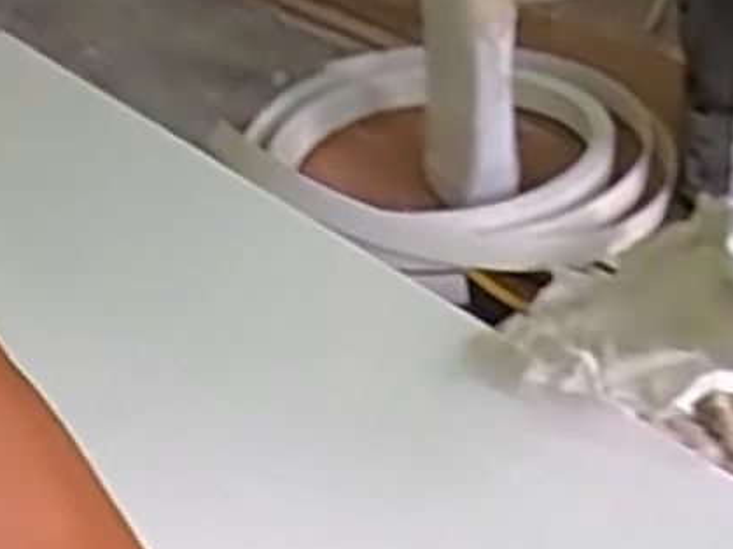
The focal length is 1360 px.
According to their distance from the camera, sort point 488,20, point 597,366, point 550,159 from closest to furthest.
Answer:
point 597,366 → point 488,20 → point 550,159

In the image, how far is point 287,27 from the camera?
2786mm

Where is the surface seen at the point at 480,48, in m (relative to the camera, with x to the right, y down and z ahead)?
(0.067, -0.133, 0.798)

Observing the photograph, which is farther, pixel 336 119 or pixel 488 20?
pixel 336 119

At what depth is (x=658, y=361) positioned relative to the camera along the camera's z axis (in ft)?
2.104

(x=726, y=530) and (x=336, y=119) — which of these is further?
(x=336, y=119)

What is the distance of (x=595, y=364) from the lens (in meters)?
0.638

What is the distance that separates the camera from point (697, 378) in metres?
0.611

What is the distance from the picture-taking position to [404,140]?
97.8 cm

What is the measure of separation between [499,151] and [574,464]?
244 mm

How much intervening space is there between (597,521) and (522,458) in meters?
0.052

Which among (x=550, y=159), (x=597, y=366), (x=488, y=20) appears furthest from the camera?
(x=550, y=159)

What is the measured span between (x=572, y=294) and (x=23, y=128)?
47.4 cm

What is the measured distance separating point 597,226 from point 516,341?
0.427 feet

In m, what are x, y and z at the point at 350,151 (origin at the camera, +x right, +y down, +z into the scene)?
(-0.011, -0.090, 0.998)

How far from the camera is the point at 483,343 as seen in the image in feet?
2.372

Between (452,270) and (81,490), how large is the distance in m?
0.404

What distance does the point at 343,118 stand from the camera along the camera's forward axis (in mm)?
1010

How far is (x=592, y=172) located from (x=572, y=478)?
247 millimetres

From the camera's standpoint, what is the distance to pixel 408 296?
0.776 m

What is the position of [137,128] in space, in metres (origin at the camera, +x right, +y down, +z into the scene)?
(-0.161, -0.103, 0.962)

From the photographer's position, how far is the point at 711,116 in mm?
856
